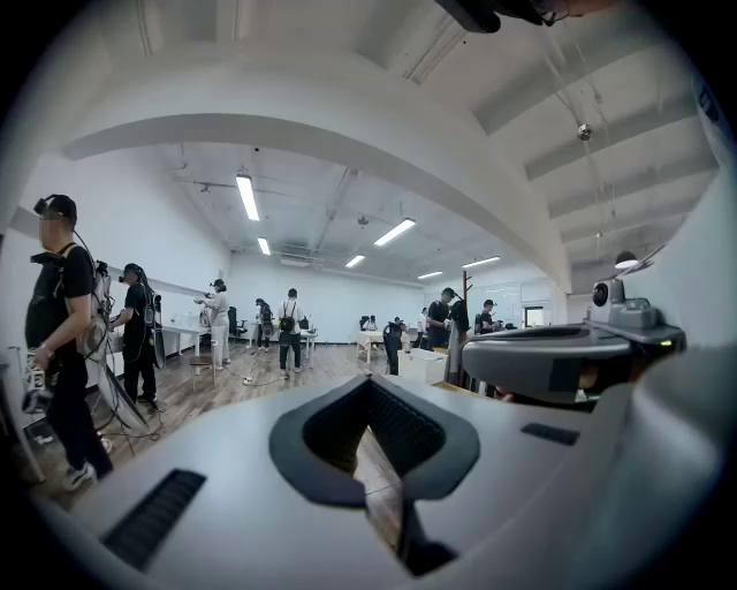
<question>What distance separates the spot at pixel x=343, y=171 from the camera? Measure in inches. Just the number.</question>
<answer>88.8</answer>
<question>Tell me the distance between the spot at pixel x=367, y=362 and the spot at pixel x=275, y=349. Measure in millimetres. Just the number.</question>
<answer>2553</answer>
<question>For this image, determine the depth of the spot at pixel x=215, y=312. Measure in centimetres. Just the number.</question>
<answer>241.3</answer>
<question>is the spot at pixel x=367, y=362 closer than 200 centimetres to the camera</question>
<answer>No</answer>
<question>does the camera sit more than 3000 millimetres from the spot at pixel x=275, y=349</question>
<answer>Yes</answer>
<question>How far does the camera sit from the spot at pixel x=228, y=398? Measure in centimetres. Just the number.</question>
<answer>162.5</answer>
